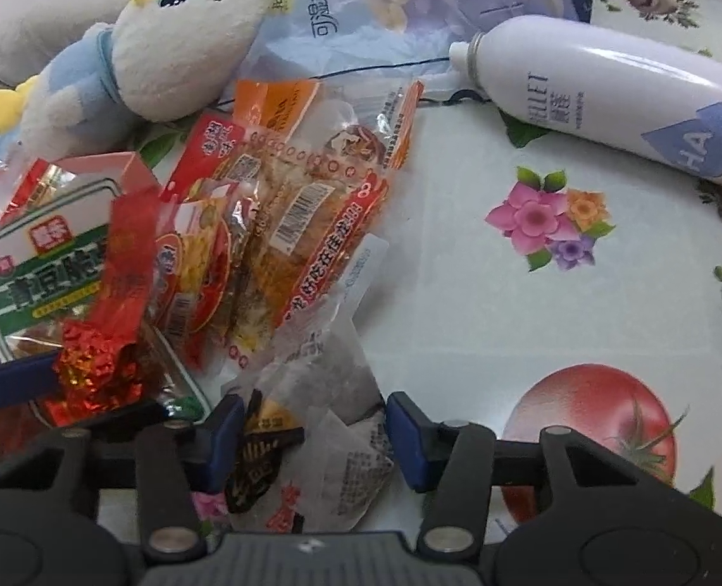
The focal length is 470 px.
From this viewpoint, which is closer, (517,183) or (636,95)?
(636,95)

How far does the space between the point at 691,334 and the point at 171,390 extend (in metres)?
0.214

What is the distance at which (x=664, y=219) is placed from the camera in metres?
0.183

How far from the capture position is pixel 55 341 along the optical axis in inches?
7.58

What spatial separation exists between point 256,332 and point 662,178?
21.0 cm

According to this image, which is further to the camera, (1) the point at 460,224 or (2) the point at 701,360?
(1) the point at 460,224

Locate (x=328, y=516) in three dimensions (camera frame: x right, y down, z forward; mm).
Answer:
(-8, 64, 123)

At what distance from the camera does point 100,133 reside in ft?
0.950

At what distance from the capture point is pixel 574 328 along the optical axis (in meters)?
0.171

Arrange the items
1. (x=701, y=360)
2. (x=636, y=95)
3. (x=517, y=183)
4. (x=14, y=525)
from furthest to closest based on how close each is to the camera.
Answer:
(x=517, y=183)
(x=636, y=95)
(x=701, y=360)
(x=14, y=525)

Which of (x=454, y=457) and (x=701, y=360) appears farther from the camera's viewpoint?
(x=701, y=360)

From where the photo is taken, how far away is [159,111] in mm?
281

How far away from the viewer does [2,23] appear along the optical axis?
45.3 cm

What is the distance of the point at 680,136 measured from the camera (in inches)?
6.51

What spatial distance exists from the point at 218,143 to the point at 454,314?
171 mm

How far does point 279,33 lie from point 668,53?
0.731 ft

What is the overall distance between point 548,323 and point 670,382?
0.184 ft

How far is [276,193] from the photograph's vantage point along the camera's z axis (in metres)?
0.209

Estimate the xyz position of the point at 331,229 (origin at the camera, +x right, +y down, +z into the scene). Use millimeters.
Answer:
(-12, -26, 189)

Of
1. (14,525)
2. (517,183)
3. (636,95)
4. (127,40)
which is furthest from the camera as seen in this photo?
(127,40)

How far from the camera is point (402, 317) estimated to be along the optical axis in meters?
0.193

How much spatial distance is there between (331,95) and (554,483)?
22.6cm

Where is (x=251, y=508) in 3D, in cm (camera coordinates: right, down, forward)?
(-3.0, 6.3, 12.3)
